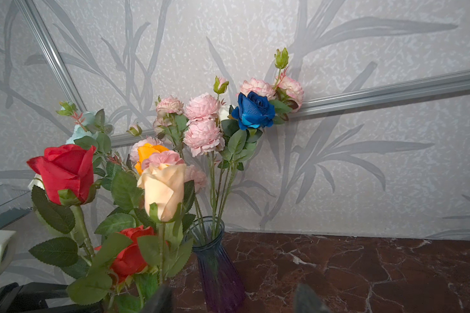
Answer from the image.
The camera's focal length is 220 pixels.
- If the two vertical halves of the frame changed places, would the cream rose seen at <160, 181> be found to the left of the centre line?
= no
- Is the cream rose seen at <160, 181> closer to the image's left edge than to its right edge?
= yes
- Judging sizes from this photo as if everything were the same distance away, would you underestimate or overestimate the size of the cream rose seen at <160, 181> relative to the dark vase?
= overestimate
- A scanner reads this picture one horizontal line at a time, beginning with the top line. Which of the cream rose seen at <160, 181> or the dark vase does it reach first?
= the cream rose
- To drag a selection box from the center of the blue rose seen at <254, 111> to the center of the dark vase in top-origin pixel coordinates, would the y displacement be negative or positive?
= positive
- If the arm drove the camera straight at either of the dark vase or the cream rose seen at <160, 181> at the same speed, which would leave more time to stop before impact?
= the dark vase
